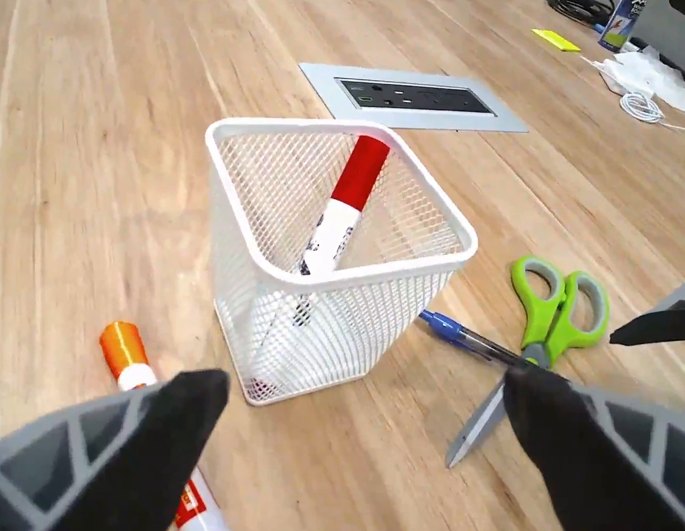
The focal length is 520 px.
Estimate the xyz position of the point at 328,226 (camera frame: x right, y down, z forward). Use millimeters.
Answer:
(-7, -19, 248)

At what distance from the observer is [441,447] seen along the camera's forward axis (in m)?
0.267

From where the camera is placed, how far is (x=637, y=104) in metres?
0.769

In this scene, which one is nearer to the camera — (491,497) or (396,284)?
(396,284)

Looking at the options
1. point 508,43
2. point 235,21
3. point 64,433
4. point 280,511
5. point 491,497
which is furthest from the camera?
point 508,43

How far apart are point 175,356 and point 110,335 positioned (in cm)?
3.4

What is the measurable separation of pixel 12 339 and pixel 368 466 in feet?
0.604

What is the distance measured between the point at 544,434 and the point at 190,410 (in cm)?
7.0

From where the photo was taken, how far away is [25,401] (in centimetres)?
22.7

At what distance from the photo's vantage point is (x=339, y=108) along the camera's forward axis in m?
0.486

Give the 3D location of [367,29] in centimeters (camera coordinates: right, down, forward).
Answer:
(3.2, -31.4, 66.6)

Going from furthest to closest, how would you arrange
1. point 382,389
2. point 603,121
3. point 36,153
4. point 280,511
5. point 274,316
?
point 603,121
point 36,153
point 382,389
point 280,511
point 274,316

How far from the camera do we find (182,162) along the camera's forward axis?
0.371 meters

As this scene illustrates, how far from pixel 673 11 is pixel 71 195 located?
1.320 m

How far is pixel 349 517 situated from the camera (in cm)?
23.1

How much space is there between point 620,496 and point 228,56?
517mm

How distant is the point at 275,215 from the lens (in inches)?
10.55

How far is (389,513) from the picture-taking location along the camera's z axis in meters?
0.237

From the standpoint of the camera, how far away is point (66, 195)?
318 millimetres

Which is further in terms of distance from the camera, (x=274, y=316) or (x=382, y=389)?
(x=382, y=389)

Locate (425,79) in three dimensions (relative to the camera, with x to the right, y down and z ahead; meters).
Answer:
(0.098, -0.221, 0.599)

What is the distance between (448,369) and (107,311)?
0.192 meters

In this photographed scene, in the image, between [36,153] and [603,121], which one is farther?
[603,121]
